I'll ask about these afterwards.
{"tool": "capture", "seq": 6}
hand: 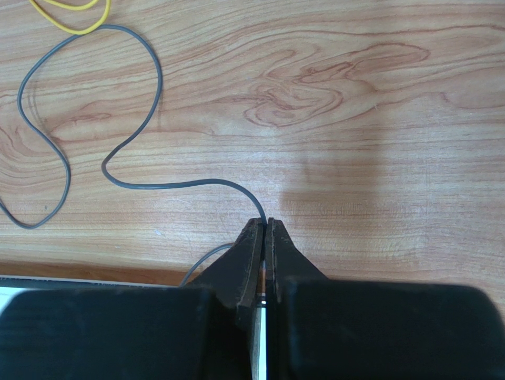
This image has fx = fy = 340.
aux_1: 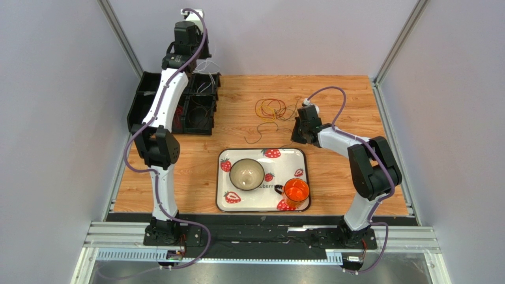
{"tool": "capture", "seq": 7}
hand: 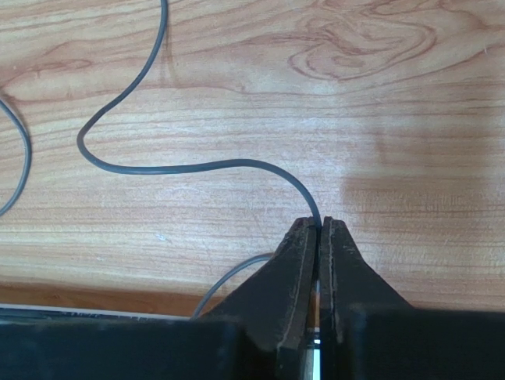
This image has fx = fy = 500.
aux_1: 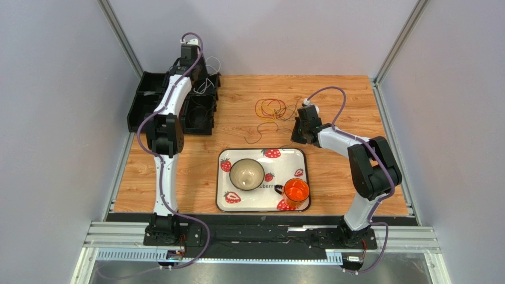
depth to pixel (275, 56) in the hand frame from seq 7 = 0.164 m
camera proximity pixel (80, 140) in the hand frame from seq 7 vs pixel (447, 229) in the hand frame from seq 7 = Pixel (447, 229) in the hand frame from seq 7
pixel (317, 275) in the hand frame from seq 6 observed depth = 0.084 m
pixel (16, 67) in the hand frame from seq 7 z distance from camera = 0.210 m
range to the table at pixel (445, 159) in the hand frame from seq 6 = 0.140 m
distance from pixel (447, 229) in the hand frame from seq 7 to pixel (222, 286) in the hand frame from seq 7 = 0.088 m
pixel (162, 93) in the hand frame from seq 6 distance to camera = 0.176 m
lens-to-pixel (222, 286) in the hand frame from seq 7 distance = 0.197 m
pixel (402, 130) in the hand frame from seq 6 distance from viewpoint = 0.143 m
